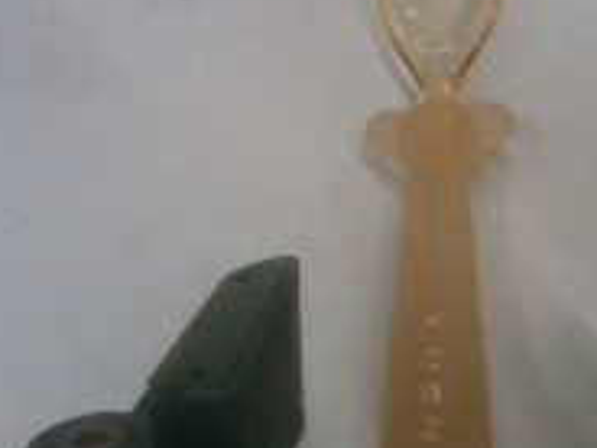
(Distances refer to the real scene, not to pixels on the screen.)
distance between point (186, 384) and point (186, 254) - 0.076 meters
distant one of point (579, 53), point (219, 297) - point (579, 53)
depth of point (274, 329) - 0.084 meters
viewer distance to point (186, 254) - 0.144 meters
point (231, 225) camera depth - 0.144 meters
point (186, 384) distance to camera - 0.069 meters
